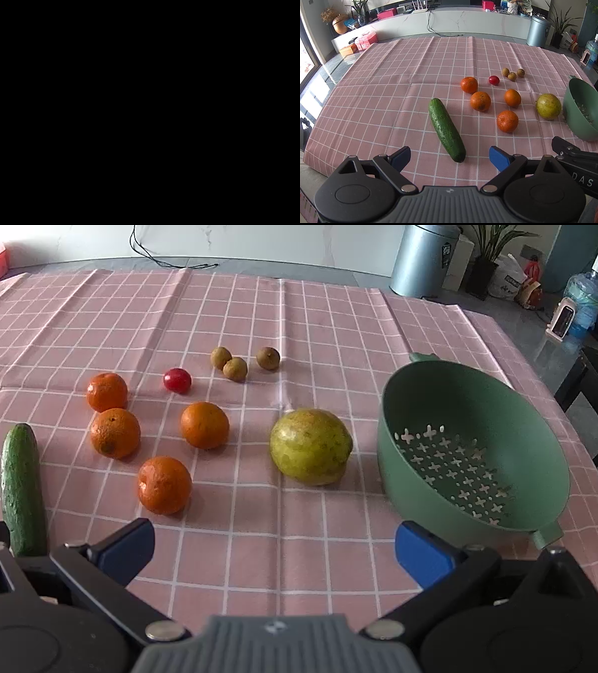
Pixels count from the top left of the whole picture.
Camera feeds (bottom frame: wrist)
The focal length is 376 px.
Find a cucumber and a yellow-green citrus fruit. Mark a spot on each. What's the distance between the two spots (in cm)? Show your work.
Cucumber: pixel (23, 487), depth ≈ 25.6 cm
Yellow-green citrus fruit: pixel (310, 445), depth ≈ 29.5 cm
Offset across the image ≈ 23.8 cm
Depth offset = 29.5 − 25.6 = 3.9 cm
Straight-line distance = √(offset across the image² + depth offset²) = √(23.8² + 3.9²) = 24.1 cm
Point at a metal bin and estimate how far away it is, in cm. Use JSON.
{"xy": [424, 252], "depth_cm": 141.1}
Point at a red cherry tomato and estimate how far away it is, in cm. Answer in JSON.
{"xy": [176, 379], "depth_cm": 38.4}
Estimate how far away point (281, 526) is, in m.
0.304
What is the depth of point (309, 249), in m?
1.653
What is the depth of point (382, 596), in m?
0.268
